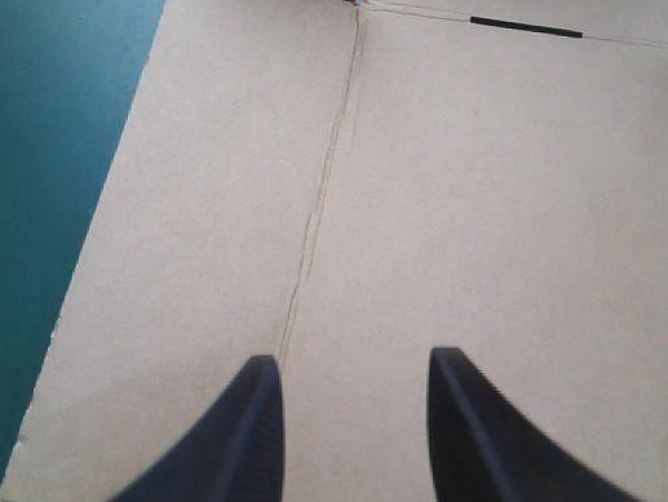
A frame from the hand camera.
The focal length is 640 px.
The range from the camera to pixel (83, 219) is 12.7 inches.
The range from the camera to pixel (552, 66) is 12.9 inches.
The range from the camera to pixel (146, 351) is 11.9 inches.
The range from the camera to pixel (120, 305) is 12.1 inches.
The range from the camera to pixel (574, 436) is 10.9 inches.
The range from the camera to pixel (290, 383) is 11.5 inches.
